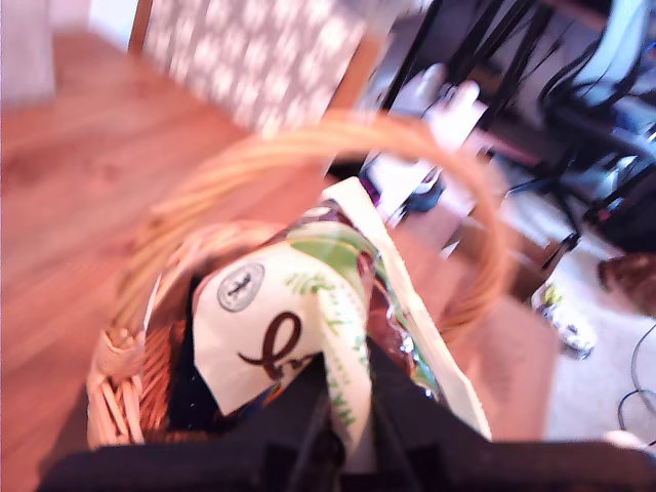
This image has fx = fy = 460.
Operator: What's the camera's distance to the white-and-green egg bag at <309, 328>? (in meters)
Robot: 0.110m
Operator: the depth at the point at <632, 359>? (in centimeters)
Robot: 174.6cm
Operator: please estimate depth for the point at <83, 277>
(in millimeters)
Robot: 371mm
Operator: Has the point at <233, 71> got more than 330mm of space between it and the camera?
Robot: yes
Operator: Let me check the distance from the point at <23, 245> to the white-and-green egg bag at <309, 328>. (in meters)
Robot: 0.358m
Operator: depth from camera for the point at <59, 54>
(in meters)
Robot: 0.563m
